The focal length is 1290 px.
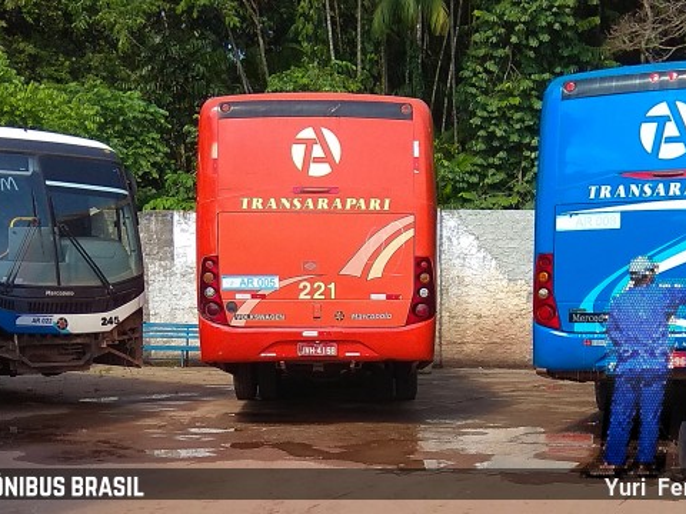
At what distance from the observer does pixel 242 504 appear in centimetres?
853

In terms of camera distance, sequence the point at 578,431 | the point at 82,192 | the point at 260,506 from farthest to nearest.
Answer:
the point at 82,192
the point at 578,431
the point at 260,506

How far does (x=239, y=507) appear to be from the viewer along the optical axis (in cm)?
845

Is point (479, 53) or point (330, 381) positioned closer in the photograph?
point (330, 381)

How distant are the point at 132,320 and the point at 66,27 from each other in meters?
15.8

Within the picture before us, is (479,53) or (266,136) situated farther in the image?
(479,53)

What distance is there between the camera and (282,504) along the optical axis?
334 inches

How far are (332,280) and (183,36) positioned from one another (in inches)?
642

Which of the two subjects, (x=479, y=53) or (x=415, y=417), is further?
(x=479, y=53)

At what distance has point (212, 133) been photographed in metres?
12.4

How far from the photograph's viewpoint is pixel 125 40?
25448 millimetres

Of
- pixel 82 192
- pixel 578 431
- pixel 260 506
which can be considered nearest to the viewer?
pixel 260 506

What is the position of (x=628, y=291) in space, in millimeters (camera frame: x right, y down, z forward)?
(2163, 266, 9717)

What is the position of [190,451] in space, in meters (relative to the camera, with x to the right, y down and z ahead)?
(-1.29, 1.65, 10.98)

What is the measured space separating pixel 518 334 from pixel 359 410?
19.3ft

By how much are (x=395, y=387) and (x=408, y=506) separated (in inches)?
240

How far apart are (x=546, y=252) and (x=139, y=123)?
47.5 ft

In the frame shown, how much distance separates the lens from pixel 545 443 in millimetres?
11222

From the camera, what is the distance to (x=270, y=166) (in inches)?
486

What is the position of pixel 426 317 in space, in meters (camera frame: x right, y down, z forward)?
(0.80, 0.58, 12.24)

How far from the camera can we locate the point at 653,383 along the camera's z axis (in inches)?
370

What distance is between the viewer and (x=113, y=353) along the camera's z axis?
14512 millimetres

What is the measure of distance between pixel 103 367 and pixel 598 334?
1112cm
